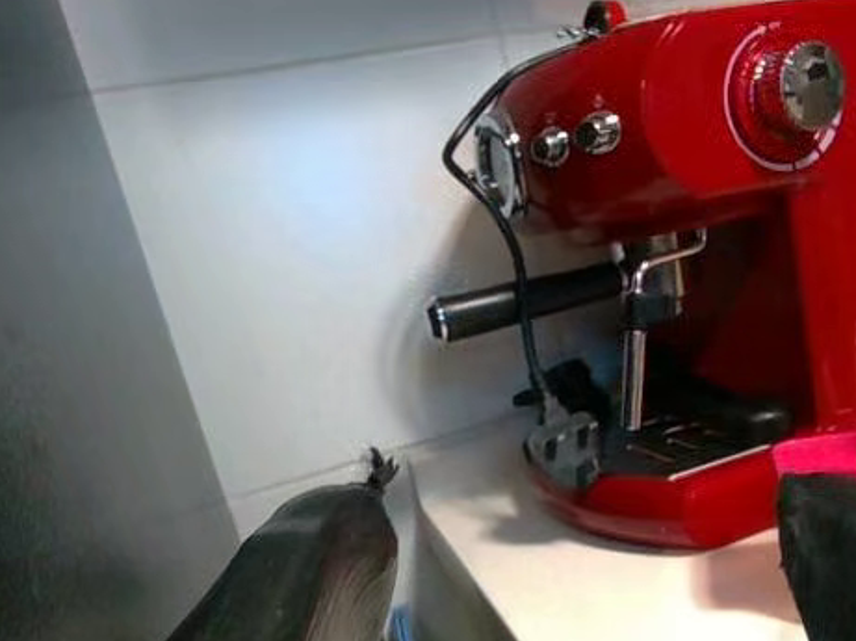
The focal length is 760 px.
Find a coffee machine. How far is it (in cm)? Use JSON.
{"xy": [747, 155], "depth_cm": 39.5}
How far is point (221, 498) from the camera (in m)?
0.548
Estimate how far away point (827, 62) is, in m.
0.383
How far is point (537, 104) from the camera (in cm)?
42.4
